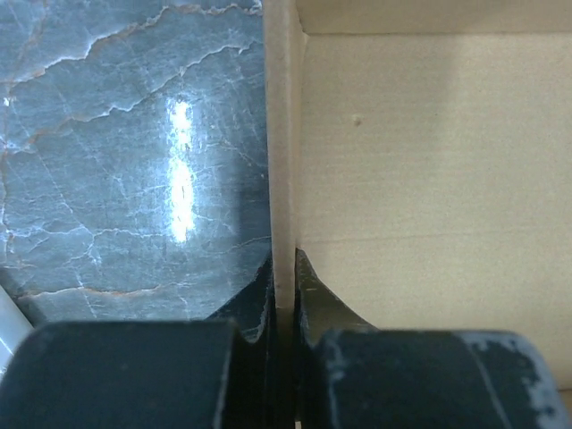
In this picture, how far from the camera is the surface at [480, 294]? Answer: Estimated at 164 mm.
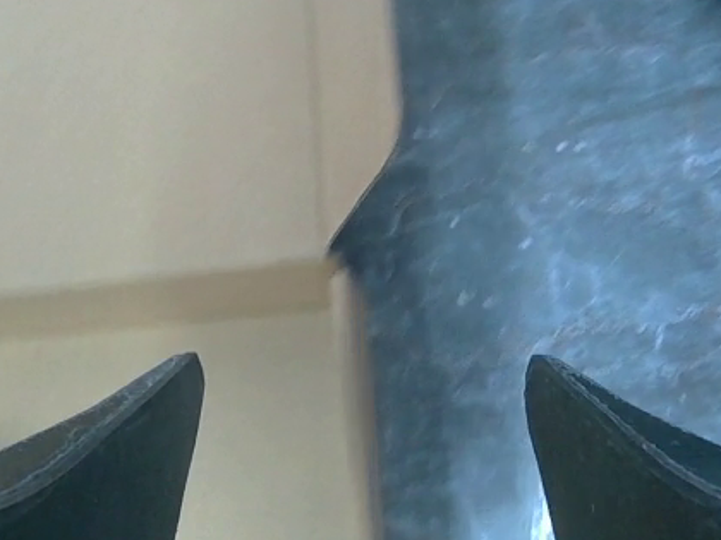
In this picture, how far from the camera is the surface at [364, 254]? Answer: Estimated at 284 mm.
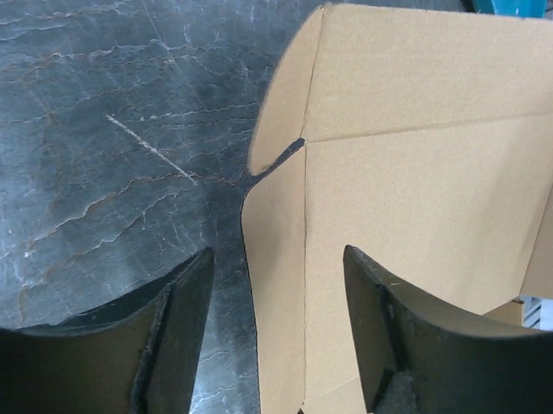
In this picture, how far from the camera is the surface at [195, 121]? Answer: Estimated at 226 mm.
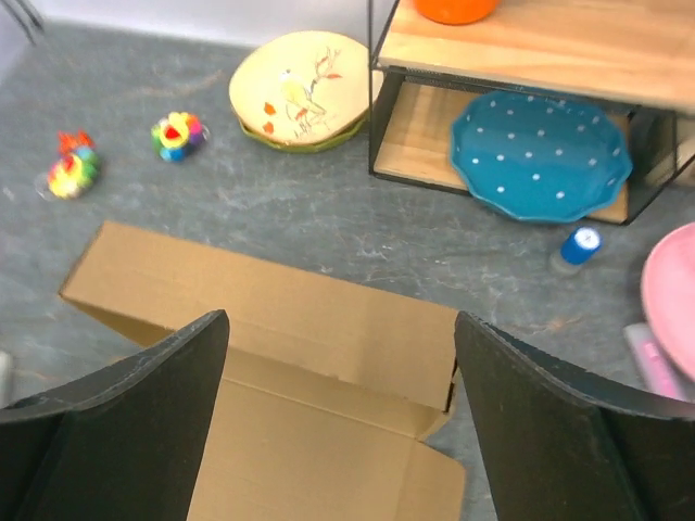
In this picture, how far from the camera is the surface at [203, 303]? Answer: Estimated at 263 mm.
